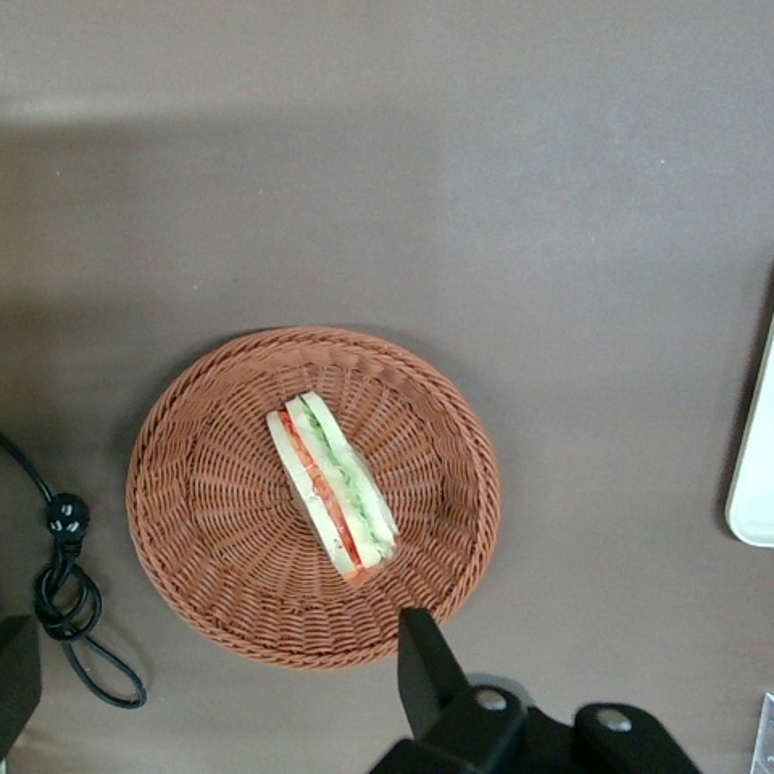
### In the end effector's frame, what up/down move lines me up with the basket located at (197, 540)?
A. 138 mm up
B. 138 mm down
B

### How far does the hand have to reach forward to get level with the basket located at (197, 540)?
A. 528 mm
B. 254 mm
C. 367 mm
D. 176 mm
C

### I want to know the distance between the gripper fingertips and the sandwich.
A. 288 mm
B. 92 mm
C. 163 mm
A

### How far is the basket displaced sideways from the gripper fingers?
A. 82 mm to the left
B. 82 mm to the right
A

